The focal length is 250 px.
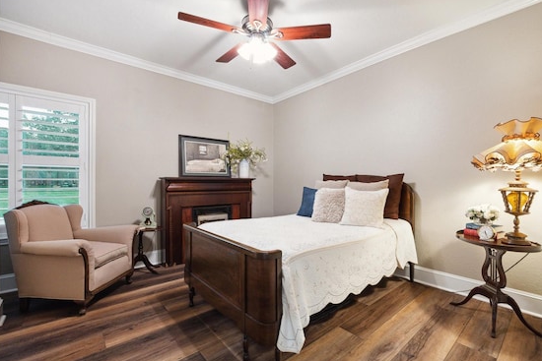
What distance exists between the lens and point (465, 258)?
246 centimetres

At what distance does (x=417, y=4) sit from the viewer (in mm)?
2304

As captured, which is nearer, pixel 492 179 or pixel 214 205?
pixel 492 179

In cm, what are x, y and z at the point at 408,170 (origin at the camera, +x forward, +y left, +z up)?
(293, -167, 12)

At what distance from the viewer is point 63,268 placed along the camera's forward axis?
2288 millimetres

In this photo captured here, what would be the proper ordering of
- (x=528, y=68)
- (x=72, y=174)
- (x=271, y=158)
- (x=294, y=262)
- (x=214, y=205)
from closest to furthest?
(x=294, y=262)
(x=528, y=68)
(x=72, y=174)
(x=214, y=205)
(x=271, y=158)

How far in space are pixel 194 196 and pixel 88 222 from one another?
128cm

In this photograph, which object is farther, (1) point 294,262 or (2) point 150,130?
(2) point 150,130

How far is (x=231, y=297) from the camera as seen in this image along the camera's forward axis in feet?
6.04

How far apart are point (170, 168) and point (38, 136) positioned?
1451 millimetres

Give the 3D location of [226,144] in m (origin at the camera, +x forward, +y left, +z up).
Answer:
(4.42, 0.76, 0.63)

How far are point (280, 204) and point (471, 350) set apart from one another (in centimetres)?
350

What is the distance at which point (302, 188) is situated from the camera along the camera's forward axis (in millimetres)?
4376

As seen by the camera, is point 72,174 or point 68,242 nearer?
point 68,242

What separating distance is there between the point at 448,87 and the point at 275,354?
3029mm

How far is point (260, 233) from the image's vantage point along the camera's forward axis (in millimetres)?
2216

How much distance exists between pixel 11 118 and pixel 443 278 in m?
4.96

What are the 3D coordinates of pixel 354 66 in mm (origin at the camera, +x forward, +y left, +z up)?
(3499, -1193, 1619)

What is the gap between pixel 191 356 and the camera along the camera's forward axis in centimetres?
170

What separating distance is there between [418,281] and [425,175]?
1246 mm

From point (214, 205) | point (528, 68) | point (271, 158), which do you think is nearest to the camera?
point (528, 68)

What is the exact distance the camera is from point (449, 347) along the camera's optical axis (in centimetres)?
167

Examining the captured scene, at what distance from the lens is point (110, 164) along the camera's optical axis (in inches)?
135
